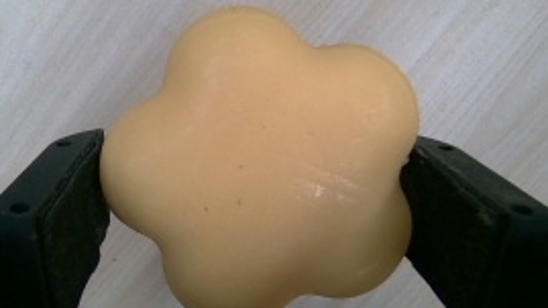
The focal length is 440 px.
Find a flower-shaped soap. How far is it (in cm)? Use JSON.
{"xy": [255, 158], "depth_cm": 7.4}
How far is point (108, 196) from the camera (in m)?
0.085
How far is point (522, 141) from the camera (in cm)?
16.9
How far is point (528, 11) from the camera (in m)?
0.166
